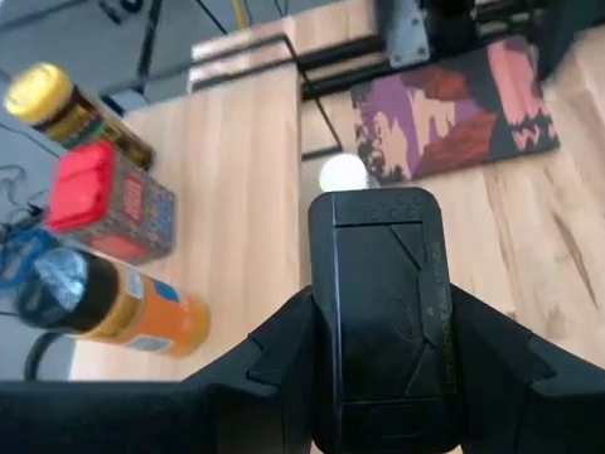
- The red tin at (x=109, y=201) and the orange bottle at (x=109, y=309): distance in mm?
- 92 millimeters.
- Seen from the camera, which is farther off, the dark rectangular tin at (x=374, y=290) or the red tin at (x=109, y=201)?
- The red tin.
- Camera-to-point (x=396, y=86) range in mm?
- 506 millimeters.
